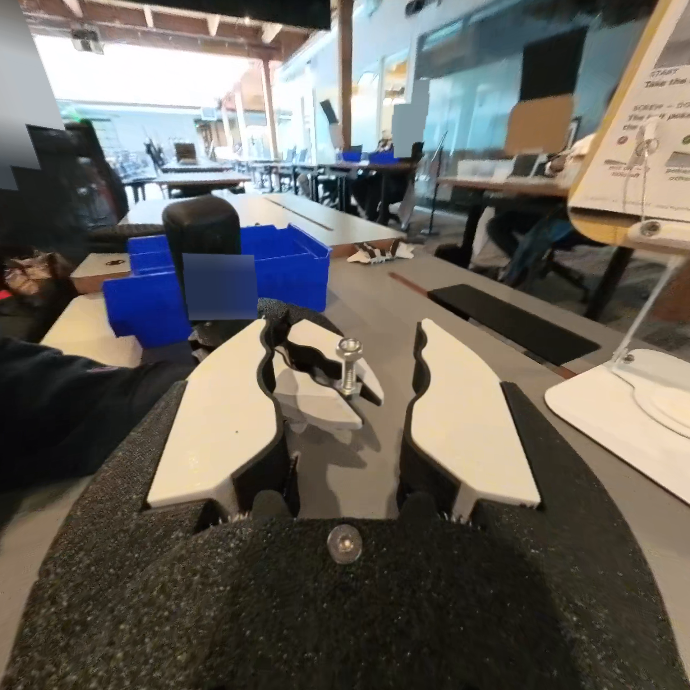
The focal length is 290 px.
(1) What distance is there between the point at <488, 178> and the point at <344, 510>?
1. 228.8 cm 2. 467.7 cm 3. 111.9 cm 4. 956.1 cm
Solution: 1
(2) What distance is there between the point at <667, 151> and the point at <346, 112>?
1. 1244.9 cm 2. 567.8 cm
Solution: 2
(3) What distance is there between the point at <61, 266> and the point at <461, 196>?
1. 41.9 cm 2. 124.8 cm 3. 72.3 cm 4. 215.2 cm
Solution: 4
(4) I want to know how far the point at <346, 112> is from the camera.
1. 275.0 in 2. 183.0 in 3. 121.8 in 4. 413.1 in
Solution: 2
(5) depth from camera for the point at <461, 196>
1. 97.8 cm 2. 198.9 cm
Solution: 2
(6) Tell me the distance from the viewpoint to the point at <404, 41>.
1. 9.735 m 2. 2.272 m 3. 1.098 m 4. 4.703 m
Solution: 4
